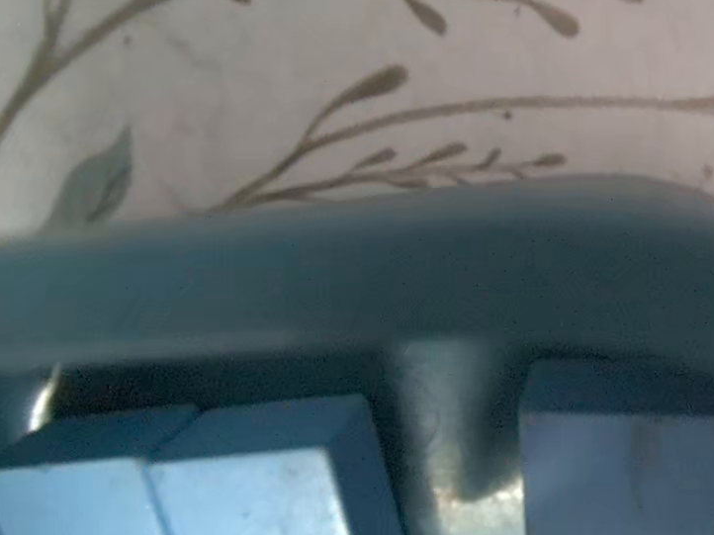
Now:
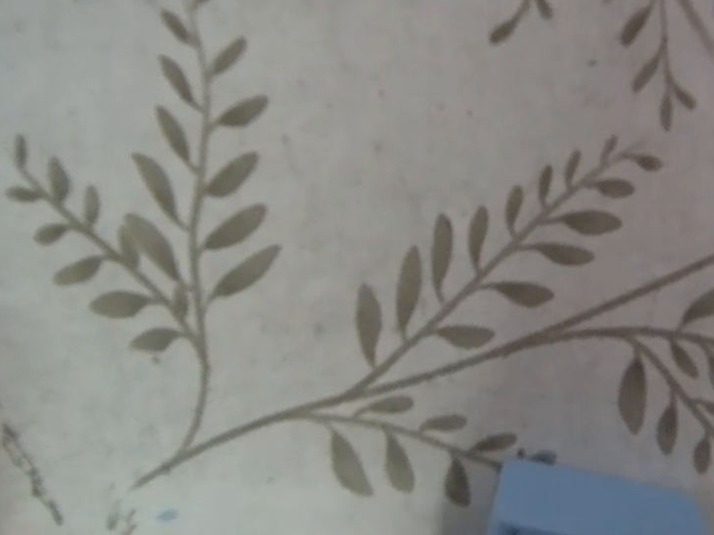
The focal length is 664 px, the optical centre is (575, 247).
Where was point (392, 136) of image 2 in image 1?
out of view
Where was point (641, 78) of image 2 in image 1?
out of view
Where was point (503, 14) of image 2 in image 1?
out of view
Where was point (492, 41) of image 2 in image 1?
out of view
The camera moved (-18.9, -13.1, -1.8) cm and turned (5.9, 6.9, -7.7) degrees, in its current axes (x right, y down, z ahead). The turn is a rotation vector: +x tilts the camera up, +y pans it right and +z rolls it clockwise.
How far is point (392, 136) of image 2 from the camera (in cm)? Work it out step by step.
In image 1: out of view, so can't triangulate
Depth ≈ 8.9 cm
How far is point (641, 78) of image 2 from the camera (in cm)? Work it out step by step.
In image 1: out of view, so can't triangulate
Depth ≈ 8.7 cm
